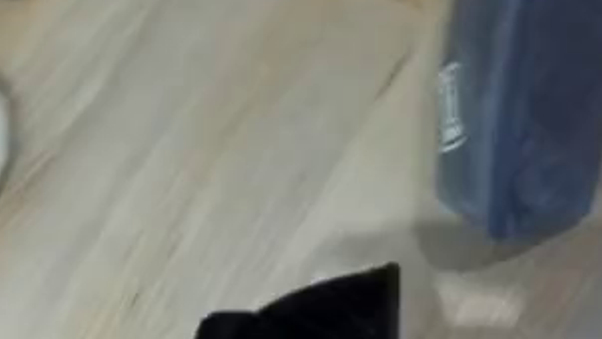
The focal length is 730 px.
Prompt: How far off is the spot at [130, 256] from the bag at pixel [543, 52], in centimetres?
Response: 23.5 cm.

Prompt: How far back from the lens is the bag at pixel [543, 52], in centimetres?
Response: 27.6 cm.

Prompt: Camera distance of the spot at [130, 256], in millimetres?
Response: 394 mm.

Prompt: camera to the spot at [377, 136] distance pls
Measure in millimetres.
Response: 375 mm.

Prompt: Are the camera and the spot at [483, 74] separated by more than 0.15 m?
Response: Yes.

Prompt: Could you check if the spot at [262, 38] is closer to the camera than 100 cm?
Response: Yes.

